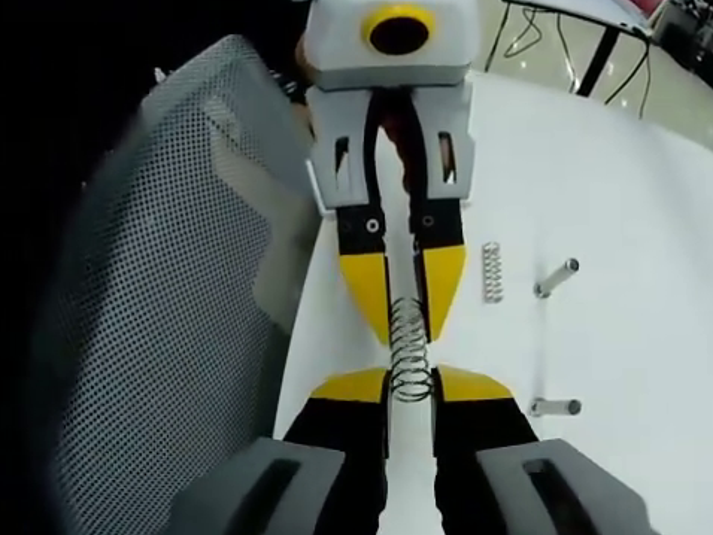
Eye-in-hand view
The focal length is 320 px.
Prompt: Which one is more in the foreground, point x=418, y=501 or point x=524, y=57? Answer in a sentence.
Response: It looks like point x=418, y=501 is nearer.

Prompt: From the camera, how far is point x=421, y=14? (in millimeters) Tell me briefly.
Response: About 79mm from the camera.

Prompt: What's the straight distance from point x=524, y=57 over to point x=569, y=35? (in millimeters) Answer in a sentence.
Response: It comes to 439mm.

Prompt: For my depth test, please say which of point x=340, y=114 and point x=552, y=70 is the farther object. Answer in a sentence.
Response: Point x=552, y=70, it's more distant.

